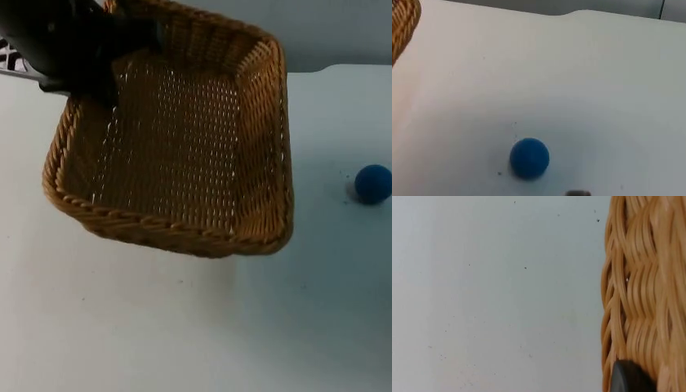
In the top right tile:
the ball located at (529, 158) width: 4.4 centimetres
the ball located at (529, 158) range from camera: 51.1 centimetres
